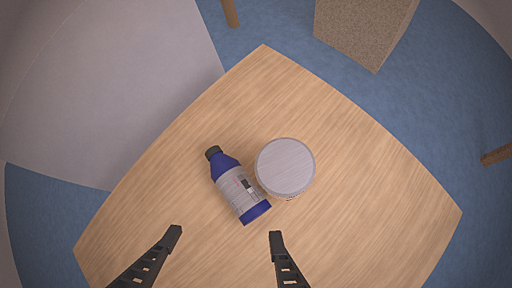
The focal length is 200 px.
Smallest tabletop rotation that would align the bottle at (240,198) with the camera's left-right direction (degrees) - 54 degrees
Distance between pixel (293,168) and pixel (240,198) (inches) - 3.9 inches
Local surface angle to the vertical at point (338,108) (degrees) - 90 degrees
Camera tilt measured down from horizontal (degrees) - 70 degrees
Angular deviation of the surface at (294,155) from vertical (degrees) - 90 degrees
